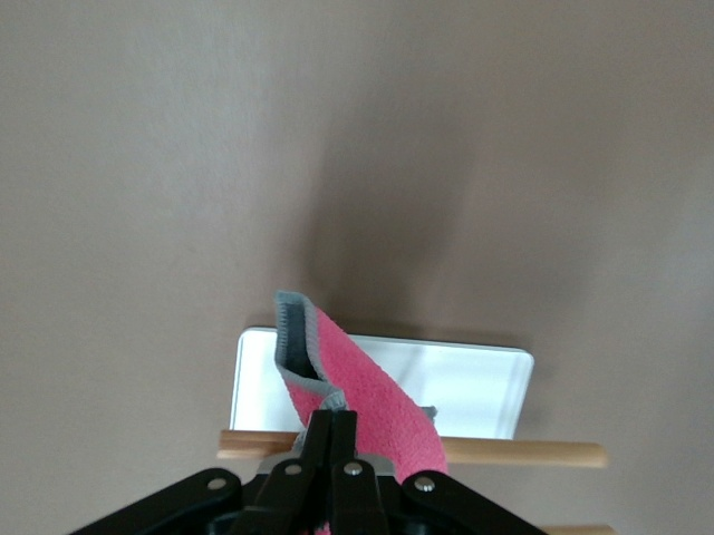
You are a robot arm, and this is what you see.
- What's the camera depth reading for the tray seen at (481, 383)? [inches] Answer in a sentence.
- The distance from the camera to the tray seen at (481, 383) comes out to 14.3 in.
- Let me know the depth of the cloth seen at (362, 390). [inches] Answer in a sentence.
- From the lens, the cloth seen at (362, 390) is about 7.5 in away.
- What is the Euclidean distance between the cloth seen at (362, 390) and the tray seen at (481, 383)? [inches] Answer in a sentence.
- distance from the cloth seen at (362, 390) to the tray seen at (481, 383) is roughly 8.1 in
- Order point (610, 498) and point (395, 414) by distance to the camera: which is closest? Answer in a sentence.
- For point (610, 498) versus point (395, 414), closer to the camera is point (395, 414).
